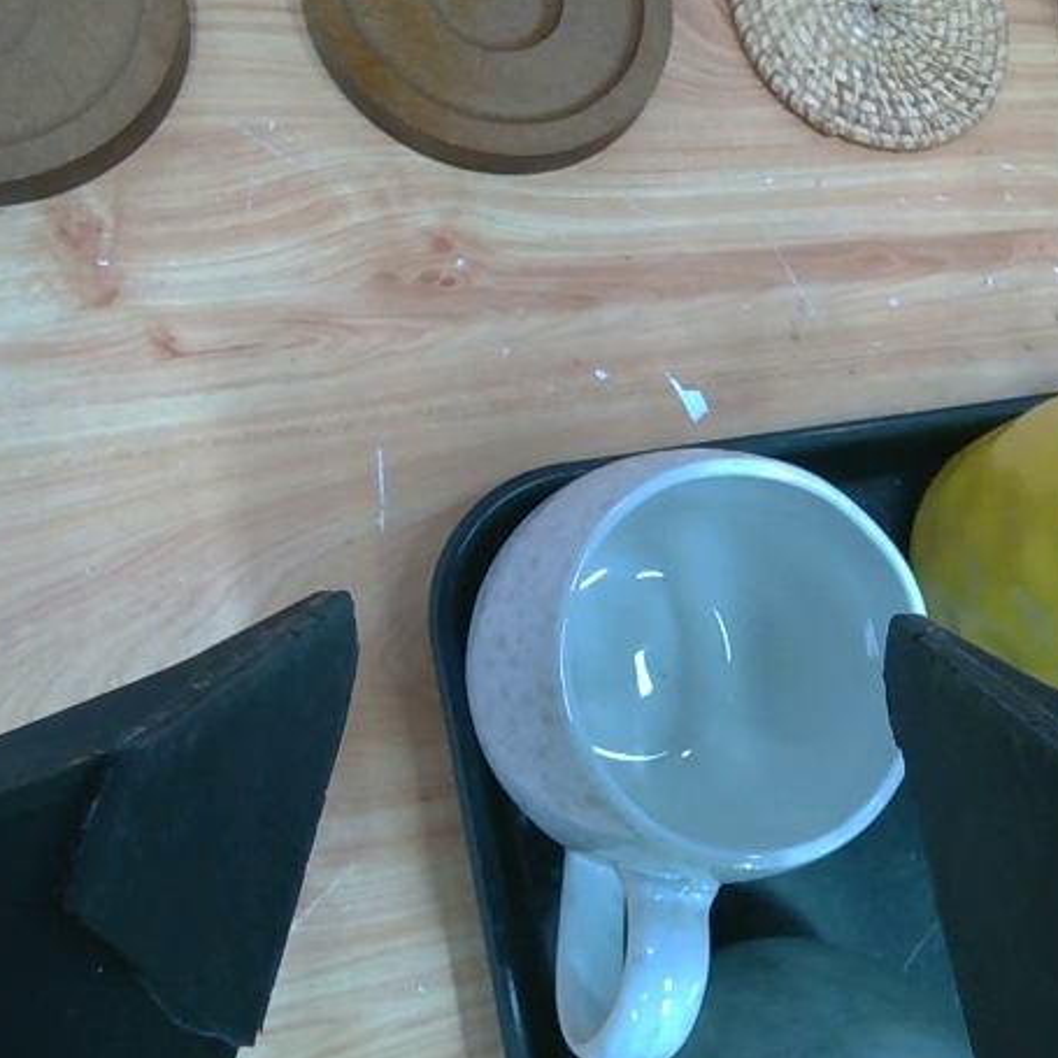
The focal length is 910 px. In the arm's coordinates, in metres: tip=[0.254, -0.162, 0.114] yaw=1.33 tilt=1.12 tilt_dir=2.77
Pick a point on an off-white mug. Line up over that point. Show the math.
Off-white mug: at (677, 694)
Going straight down, the gripper lands at: (589, 638)
Error right in the picture ≈ 0.042 m
Error up in the picture ≈ -0.007 m
Picture right, in the arm's axes = (cos(yaw), sin(yaw)) = (cos(1.33), sin(1.33)) = (0.238, 0.971)
Picture up, in the arm's axes = (-sin(yaw), cos(yaw)) = (-0.971, 0.238)
Move = error right · picture right + error up · picture up = 0.042 · (0.238, 0.971) + (-0.007) · (-0.971, 0.238) = (0.017, 0.039) m
Target = tip + move = (0.254, -0.162) + (0.017, 0.039) = (0.271, -0.123) m
Distance to move = √(0.017² + 0.039²) = 0.043 m
Lined up before the move (within 0.02 m)? 0.043 ≥ 0.02, so no
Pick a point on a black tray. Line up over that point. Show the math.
Black tray: at (863, 901)
Going straight down, the gripper lands at: (589, 638)
Error right in the picture ≈ 0.104 m
Error up in the picture ≈ -0.063 m
Picture right, in the arm's axes = (cos(yaw), sin(yaw)) = (cos(1.33), sin(1.33)) = (0.238, 0.971)
Picture up, in the arm's axes = (-sin(yaw), cos(yaw)) = (-0.971, 0.238)
Move = error right · picture right + error up · picture up = 0.104 · (0.238, 0.971) + (-0.063) · (-0.971, 0.238) = (0.086, 0.086) m
Target = tip + move = (0.254, -0.162) + (0.086, 0.086) = (0.340, -0.076) m
Distance to move = √(0.086² + 0.086²) = 0.122 m
Lined up before the move (within 0.02 m)? 0.122 ≥ 0.02, so no
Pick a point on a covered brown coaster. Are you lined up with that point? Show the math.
Covered brown coaster: at (501, 59)
Going straight down, the gripper lands at: (589, 638)
Error right in the picture ≈ -0.017 m
Error up in the picture ≈ 0.172 m
Picture right, in the arm's axes = (cos(yaw), sin(yaw)) = (cos(1.33), sin(1.33)) = (0.238, 0.971)
Picture up, in the arm's axes = (-sin(yaw), cos(yaw)) = (-0.971, 0.238)
Move = error right · picture right + error up · picture up = -0.017 · (0.238, 0.971) + 0.172 · (-0.971, 0.238) = (-0.171, 0.024) m
Target = tip + move = (0.254, -0.162) + (-0.171, 0.024) = (0.083, -0.138) m
Distance to move = √((-0.171)² + 0.024²) = 0.173 m
Lined up (within 0.02 m)? 0.173 ≥ 0.02, so no
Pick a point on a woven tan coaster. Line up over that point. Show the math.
Woven tan coaster: at (882, 43)
Going straight down, the gripper lands at: (589, 638)
Error right in the picture ≈ 0.111 m
Error up in the picture ≈ 0.212 m
Picture right, in the arm's axes = (cos(yaw), sin(yaw)) = (cos(1.33), sin(1.33)) = (0.238, 0.971)
Picture up, in the arm's axes = (-sin(yaw), cos(yaw)) = (-0.971, 0.238)
Move = error right · picture right + error up · picture up = 0.111 · (0.238, 0.971) + 0.212 · (-0.971, 0.238) = (-0.179, 0.158) m
Target = tip + move = (0.254, -0.162) + (-0.179, 0.158) = (0.075, -0.004) m
Distance to move = √((-0.179)² + 0.158²) = 0.239 m
Lined up before the move (within 0.02 m)? 0.239 ≥ 0.02, so no
